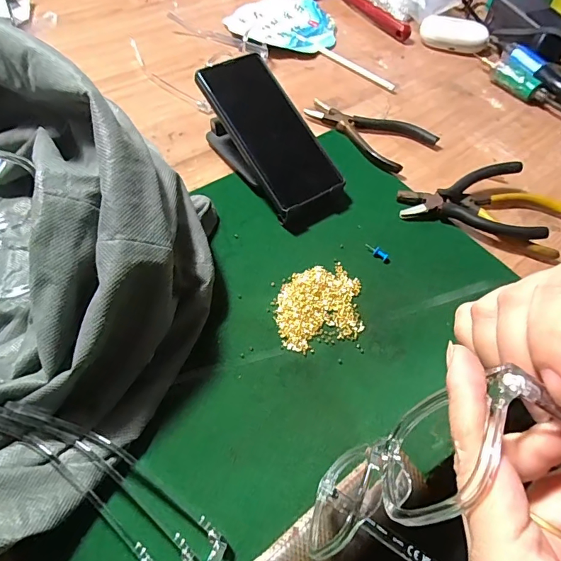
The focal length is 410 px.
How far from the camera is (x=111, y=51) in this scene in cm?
54.1

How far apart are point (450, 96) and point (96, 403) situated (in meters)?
0.520

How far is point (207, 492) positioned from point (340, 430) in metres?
0.096

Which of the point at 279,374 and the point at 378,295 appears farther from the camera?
the point at 378,295

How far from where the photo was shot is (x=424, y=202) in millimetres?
398

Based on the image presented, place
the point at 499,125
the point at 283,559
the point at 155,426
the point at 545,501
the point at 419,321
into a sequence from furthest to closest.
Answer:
the point at 499,125
the point at 419,321
the point at 155,426
the point at 283,559
the point at 545,501

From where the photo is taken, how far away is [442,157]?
1.511 feet

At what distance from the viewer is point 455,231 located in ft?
1.294

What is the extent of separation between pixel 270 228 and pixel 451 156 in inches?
9.11

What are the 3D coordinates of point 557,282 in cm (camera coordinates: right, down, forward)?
(9.7, 0.1, 14.6)

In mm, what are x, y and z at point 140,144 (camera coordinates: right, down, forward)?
(-96, -93, 285)

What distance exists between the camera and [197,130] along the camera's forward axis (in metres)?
0.455

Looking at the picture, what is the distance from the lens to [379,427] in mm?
289

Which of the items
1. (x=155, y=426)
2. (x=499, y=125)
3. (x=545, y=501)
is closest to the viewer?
(x=545, y=501)

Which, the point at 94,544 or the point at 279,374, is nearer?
the point at 94,544

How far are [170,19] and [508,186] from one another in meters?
0.487

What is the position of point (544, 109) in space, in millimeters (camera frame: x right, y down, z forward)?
(329, -213, 516)

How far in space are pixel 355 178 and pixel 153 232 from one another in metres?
0.241

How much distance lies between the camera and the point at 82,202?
0.251 metres

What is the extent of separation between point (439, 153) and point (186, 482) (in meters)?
0.412

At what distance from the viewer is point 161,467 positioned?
10.43 inches

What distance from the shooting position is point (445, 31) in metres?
0.568

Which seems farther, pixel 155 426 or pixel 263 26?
pixel 263 26
